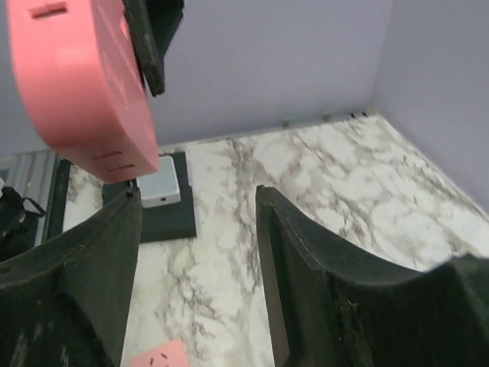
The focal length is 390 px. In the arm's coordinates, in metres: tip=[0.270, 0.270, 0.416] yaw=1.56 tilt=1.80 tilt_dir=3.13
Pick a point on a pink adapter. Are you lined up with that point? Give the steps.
Pink adapter: at (76, 69)
Spot straight below the gripper: below the image
Gap right in the image: about -0.017 m
Gap up in the image: about -0.047 m, ignoring height (the point only appears above the landing spot because of the viewpoint)
Image right, in the arm's axes = (cos(yaw), sin(yaw)) = (cos(1.56), sin(1.56)) = (0.011, 1.000)
Image up, in the arm's axes = (-sin(yaw), cos(yaw)) = (-1.000, 0.011)
Move = gap right * image right + gap up * image up = -0.017 * (0.011, 1.000) + (-0.047) * (-1.000, 0.011) = (0.047, -0.018) m
New position = tip + move = (0.270, 0.270) + (0.047, -0.018) = (0.317, 0.252) m
Distance to move = sqrt(0.047^2 + (-0.018)^2) = 0.050 m
Lined up (within 0.02 m)? 0.050 >= 0.02, so no
